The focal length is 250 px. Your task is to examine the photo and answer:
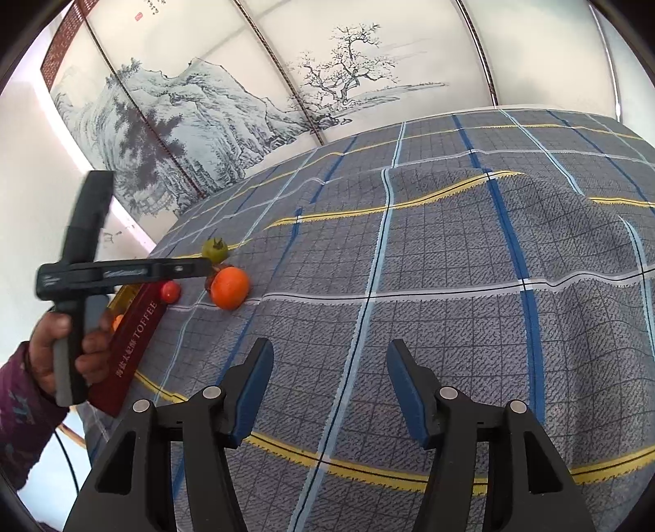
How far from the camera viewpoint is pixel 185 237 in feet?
1.757

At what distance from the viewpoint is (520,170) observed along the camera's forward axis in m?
0.187

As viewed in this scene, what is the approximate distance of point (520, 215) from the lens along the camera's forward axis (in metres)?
0.150

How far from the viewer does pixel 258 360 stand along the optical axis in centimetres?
9.3

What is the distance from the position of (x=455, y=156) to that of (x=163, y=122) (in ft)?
2.891

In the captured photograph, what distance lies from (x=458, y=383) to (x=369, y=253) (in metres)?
0.125

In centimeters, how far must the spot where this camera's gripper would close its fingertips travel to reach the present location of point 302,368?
4.0

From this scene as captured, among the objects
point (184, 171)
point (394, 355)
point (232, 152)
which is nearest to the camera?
point (394, 355)

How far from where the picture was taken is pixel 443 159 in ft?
0.862

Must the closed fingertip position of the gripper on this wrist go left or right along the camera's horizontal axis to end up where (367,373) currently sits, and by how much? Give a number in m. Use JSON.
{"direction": "right", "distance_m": 0.021}

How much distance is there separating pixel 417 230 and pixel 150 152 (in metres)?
0.986

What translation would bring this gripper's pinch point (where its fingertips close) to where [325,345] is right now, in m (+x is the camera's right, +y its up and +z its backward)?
(-0.003, -0.008, -0.033)

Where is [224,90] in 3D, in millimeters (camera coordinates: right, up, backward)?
(-301, 542, -537)

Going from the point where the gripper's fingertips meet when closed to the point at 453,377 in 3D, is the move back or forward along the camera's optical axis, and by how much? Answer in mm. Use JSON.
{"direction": "back", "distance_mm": 18}

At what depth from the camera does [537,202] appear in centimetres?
13.6

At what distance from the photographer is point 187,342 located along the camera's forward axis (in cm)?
23.3

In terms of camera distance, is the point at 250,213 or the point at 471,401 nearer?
the point at 471,401

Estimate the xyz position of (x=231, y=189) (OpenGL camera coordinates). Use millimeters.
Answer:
(-273, 248, -644)

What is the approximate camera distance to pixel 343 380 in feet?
0.455

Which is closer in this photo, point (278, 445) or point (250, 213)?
point (278, 445)

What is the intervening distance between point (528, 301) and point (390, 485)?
0.124 m

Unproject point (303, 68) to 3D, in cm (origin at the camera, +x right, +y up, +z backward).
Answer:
(-6.4, 53.9, -48.5)

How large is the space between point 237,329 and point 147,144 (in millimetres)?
921

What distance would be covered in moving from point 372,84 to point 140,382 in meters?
0.743

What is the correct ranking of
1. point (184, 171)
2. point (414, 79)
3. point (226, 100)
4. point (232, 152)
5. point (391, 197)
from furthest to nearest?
1. point (184, 171)
2. point (232, 152)
3. point (226, 100)
4. point (414, 79)
5. point (391, 197)

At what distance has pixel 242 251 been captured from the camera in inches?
11.93

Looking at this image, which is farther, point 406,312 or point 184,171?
point 184,171
